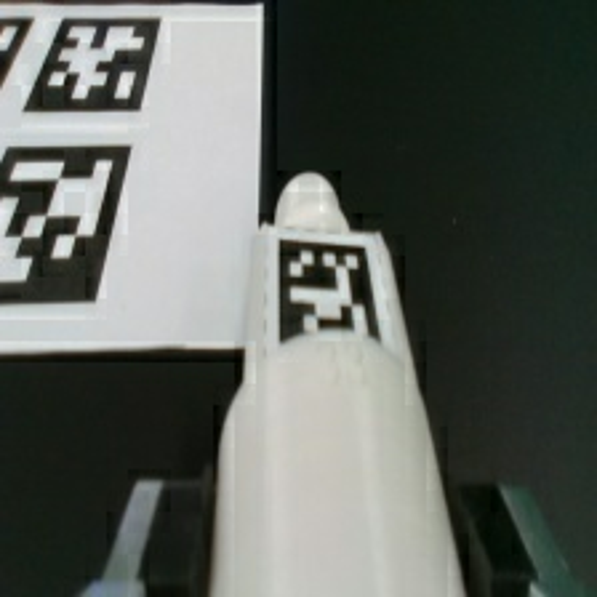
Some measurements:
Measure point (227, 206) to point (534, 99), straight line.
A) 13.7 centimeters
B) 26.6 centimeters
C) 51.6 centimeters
A
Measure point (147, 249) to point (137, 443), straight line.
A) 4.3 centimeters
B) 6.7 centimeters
A
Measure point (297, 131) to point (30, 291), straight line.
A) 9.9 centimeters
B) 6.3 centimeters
A
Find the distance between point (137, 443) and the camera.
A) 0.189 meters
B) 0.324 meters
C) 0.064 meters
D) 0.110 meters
D
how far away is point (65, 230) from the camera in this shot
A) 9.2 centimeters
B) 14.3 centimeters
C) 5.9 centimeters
B
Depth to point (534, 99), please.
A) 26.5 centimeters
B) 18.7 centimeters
B
